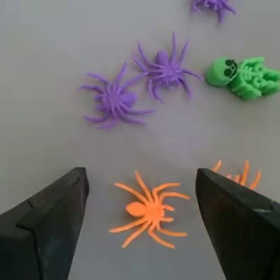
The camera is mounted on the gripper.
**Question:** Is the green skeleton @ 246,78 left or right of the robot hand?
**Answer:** Right.

